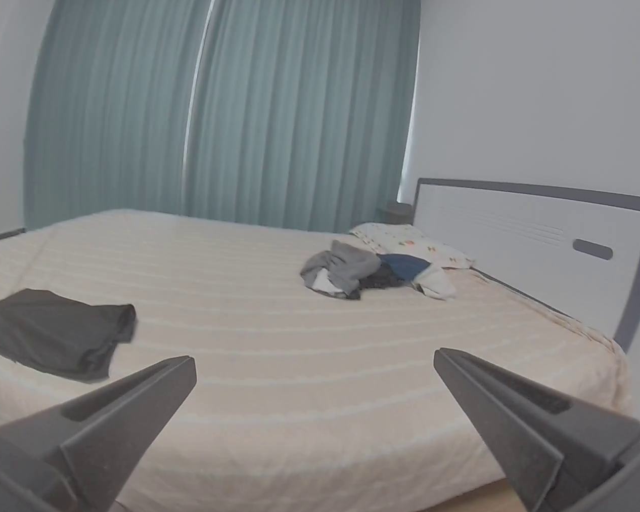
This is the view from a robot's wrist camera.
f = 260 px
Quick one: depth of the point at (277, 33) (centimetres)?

152.1 centimetres

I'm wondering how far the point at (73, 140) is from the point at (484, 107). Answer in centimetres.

290.3 centimetres

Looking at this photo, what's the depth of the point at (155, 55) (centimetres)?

140.2 centimetres

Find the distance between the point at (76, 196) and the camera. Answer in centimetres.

159.8 centimetres

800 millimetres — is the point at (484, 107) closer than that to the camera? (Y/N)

N

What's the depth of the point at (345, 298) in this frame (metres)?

0.771 metres

